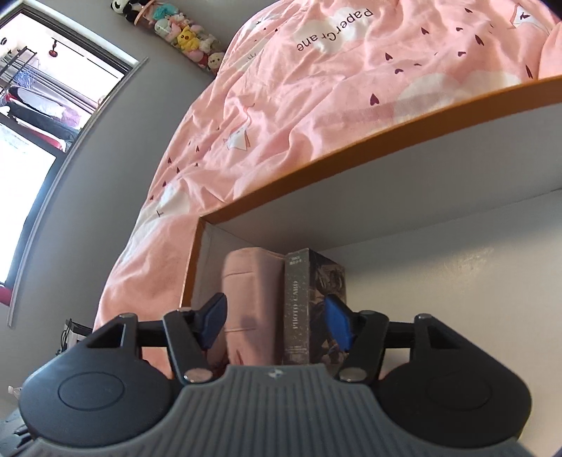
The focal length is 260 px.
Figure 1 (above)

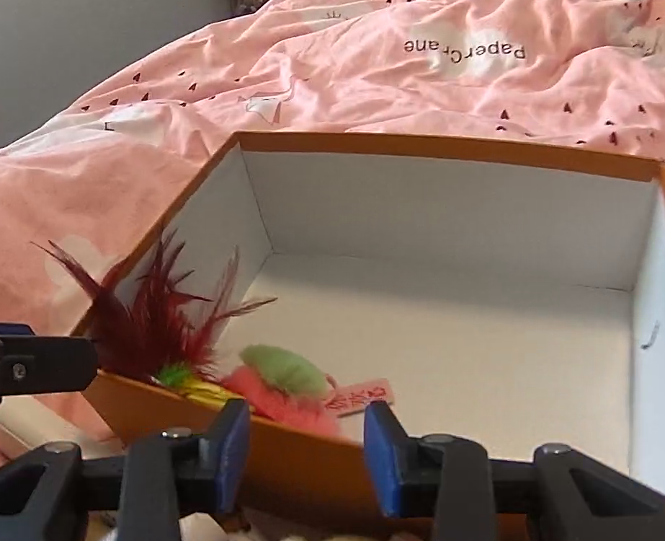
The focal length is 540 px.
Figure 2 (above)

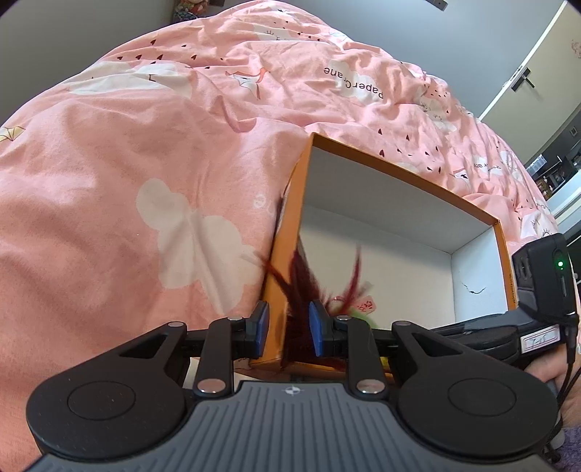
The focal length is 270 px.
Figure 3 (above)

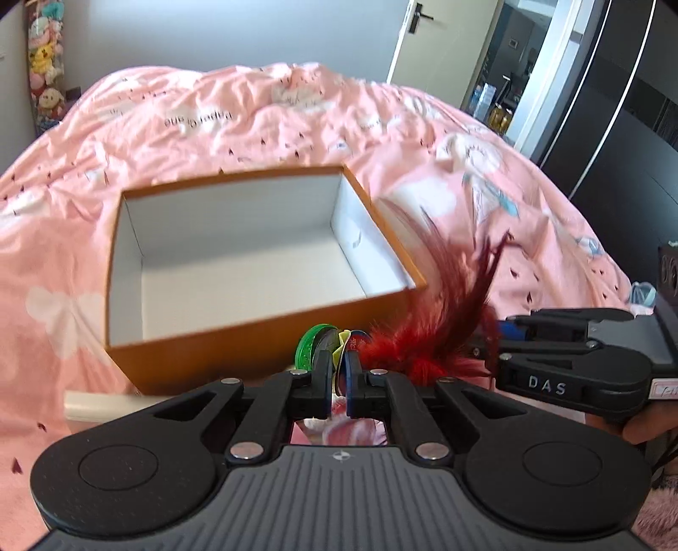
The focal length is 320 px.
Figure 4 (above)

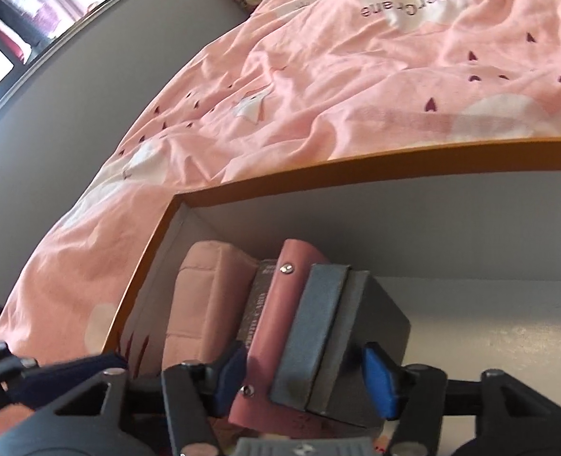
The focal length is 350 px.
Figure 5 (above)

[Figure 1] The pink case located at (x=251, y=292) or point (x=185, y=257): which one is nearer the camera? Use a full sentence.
Of point (x=185, y=257) and the pink case located at (x=251, y=292), the one nearer the lens is the pink case located at (x=251, y=292).

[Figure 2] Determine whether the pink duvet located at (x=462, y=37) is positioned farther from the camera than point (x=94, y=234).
Yes.

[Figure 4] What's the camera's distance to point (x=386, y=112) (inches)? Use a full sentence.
The distance between the camera and point (x=386, y=112) comes out to 36.4 in.

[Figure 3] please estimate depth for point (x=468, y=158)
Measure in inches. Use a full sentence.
The distance from the camera to point (x=468, y=158) is 26.1 in.

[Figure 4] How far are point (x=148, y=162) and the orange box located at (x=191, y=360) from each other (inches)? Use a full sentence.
The segment joining point (x=148, y=162) and the orange box located at (x=191, y=360) has a length of 18.6 in.

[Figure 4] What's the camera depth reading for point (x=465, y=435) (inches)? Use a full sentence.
The depth at point (x=465, y=435) is 2.8 in.

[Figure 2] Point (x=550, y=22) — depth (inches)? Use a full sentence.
The estimated depth of point (x=550, y=22) from the camera is 27.5 in.

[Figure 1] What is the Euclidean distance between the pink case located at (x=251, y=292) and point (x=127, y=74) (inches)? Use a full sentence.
The direct distance between the pink case located at (x=251, y=292) and point (x=127, y=74) works out to 75.8 in.

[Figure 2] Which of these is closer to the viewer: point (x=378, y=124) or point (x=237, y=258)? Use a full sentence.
From the camera's viewpoint, the closer of point (x=378, y=124) and point (x=237, y=258) is point (x=237, y=258).

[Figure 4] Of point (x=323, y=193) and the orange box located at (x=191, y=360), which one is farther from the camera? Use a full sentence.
Between the orange box located at (x=191, y=360) and point (x=323, y=193), the object deeper in the scene is point (x=323, y=193).

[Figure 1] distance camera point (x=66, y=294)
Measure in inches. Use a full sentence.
Point (x=66, y=294) has a depth from the camera of 40.5 in.

